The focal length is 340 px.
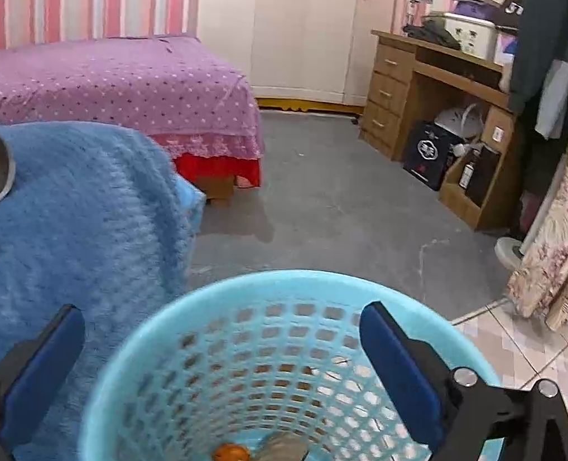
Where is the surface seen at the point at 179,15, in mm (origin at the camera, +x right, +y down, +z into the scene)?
(-786, -1760, 2317)

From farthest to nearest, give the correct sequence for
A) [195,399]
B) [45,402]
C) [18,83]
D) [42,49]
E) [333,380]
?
[42,49]
[18,83]
[333,380]
[195,399]
[45,402]

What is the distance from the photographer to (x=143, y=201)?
0.362m

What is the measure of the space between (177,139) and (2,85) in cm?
60.6

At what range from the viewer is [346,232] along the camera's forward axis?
1240mm

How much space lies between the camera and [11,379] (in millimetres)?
57

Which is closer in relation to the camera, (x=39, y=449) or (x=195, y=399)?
(x=39, y=449)

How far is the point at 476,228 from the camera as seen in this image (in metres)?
1.414

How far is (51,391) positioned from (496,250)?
5.174ft

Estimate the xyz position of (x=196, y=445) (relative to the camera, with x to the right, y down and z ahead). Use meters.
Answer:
(-0.076, 0.215, 0.285)

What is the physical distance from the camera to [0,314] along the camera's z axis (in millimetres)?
156

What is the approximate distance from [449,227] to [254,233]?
87.8 cm

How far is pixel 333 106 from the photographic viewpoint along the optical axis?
8.507ft

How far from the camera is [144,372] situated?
0.173 metres

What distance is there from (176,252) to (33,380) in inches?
12.53

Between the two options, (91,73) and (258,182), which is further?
(258,182)

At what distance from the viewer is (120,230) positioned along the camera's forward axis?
27.3 cm
